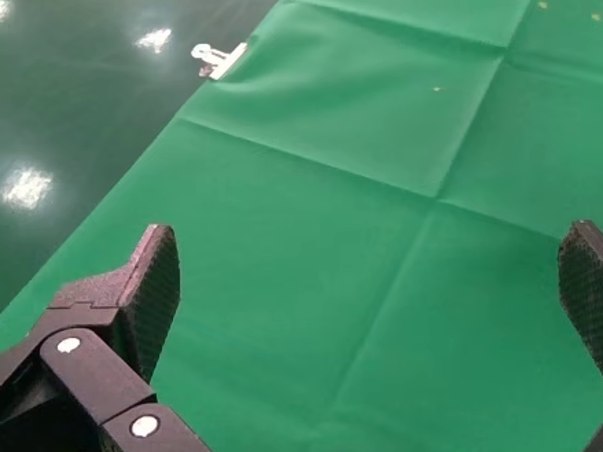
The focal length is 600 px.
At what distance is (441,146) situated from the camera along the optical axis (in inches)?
24.82

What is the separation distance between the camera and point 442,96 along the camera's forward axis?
2.202 feet

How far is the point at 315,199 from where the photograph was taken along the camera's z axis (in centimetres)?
59.7

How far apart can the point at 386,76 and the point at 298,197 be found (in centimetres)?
20.2

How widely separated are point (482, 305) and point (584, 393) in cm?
10.7

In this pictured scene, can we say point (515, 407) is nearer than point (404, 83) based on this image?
Yes

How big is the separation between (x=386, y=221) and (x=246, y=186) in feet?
0.48

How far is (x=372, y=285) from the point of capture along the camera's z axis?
542 millimetres

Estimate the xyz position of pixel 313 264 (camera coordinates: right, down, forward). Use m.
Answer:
(0.012, 0.035, 0.556)

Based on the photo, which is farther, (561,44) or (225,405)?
(561,44)

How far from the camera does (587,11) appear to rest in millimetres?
745

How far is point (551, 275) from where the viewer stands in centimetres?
53.8

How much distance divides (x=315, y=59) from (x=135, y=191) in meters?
0.27

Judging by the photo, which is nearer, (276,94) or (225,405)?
(225,405)

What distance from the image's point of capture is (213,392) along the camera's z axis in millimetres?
494

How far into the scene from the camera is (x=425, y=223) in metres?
0.58

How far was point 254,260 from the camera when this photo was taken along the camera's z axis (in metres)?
0.56

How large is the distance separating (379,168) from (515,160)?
0.473 ft

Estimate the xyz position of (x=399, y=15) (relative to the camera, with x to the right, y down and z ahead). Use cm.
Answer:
(12.5, -26.9, 75.1)

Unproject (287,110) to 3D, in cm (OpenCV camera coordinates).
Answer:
(-1.5, -12.9, 66.4)

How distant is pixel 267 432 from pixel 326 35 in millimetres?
479
